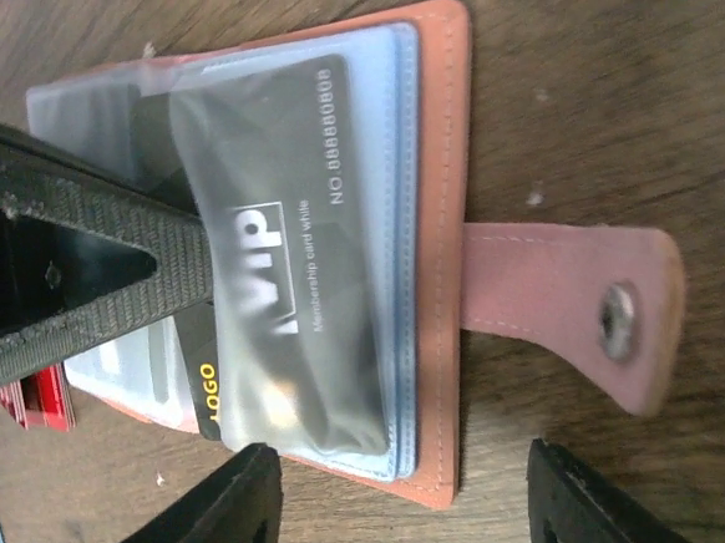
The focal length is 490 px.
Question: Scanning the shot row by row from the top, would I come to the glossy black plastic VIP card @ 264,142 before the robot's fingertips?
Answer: Yes.

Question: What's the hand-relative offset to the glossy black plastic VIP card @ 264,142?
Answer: Left 1.2 inches, then up 2.3 inches, then forward 1.5 inches.

